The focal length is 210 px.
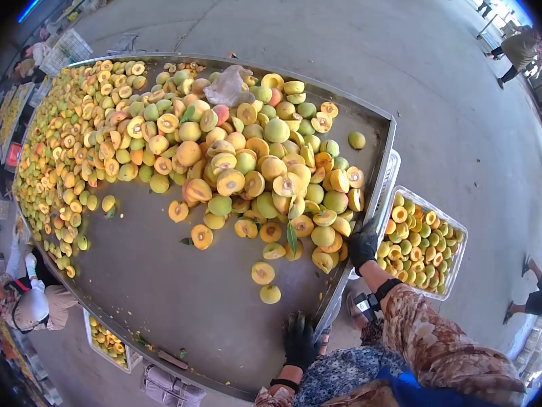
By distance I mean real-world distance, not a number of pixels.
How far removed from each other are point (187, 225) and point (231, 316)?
0.986ft

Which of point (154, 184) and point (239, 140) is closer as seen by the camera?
point (239, 140)

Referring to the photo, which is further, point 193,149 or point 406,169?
point 406,169

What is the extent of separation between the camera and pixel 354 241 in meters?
0.492

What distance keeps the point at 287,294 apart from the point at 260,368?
306 millimetres

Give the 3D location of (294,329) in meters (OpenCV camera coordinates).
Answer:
(0.064, 0.350, 0.501)

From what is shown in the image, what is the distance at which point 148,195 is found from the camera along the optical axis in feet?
1.925

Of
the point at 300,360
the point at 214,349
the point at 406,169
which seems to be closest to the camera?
the point at 300,360

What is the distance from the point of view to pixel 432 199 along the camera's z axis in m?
0.997

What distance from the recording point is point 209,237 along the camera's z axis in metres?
0.543

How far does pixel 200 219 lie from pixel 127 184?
1.059 feet

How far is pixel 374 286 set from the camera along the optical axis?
38.3cm

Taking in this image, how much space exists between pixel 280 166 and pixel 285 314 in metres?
0.419

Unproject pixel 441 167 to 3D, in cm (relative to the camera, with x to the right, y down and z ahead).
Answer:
(116.2, -25.5, 104.7)

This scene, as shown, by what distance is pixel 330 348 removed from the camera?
0.881 meters

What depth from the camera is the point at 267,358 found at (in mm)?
539

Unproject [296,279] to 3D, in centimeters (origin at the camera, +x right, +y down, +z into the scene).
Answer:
(7.1, 21.3, 55.4)

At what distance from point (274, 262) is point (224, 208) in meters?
0.201

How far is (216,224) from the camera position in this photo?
54.6cm

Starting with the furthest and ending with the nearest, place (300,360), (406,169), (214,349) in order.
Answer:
(406,169)
(214,349)
(300,360)

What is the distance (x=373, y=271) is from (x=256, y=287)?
0.323 m

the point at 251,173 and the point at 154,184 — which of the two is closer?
the point at 251,173

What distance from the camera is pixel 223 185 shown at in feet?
1.489
